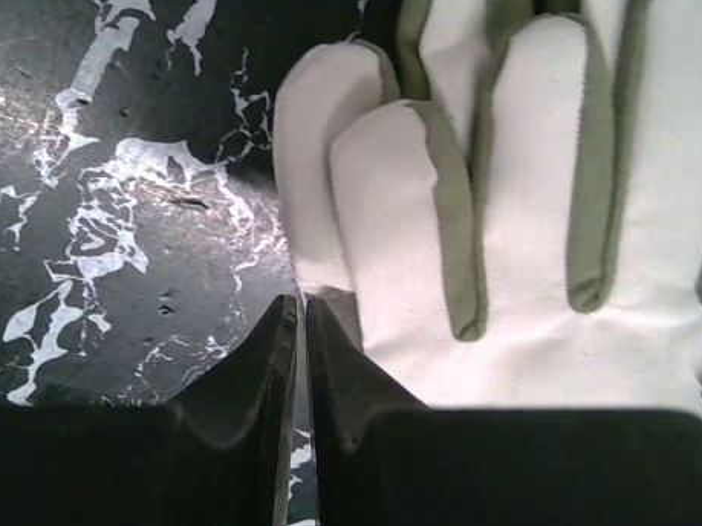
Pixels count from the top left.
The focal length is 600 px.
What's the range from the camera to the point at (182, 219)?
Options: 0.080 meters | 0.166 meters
0.166 meters
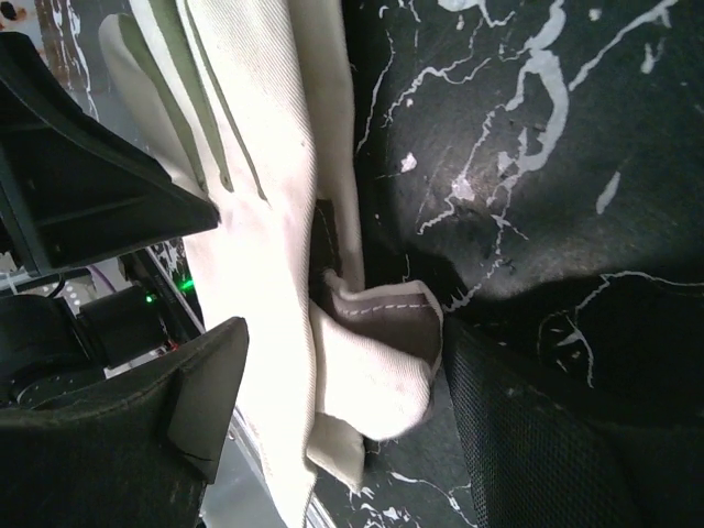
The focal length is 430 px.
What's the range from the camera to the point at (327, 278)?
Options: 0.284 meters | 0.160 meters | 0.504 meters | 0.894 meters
0.160 meters
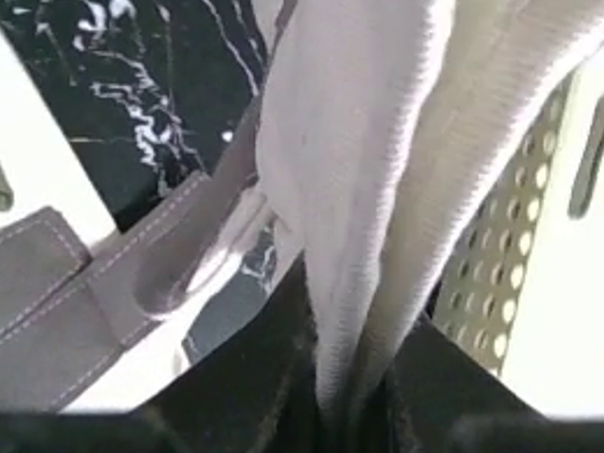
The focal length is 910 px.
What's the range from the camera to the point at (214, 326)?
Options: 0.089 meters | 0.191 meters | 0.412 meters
0.412 meters
